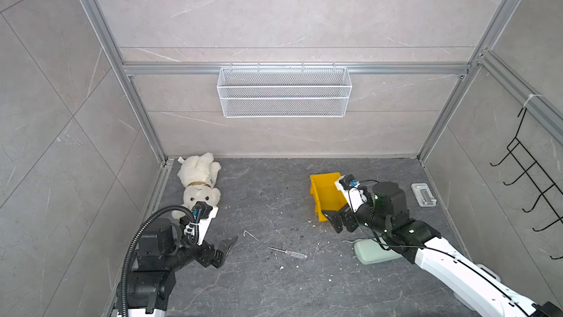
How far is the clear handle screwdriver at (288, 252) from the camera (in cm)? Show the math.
True size: about 13.4 cm
Opposite edges: (269, 246), (306, 257)
Size in pixels = sqrt((306 - 269)^2 + (257 - 246)^2) = 39 px
Focal length: about 270 px
Distance = focal length * true size / size in pixels = 270 * 13.4 / 39 = 92.8 cm
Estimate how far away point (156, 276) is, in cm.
48.6
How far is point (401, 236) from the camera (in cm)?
57.0
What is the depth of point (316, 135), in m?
1.19
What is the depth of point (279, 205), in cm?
107.1
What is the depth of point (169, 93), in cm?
102.4
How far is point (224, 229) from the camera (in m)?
1.01
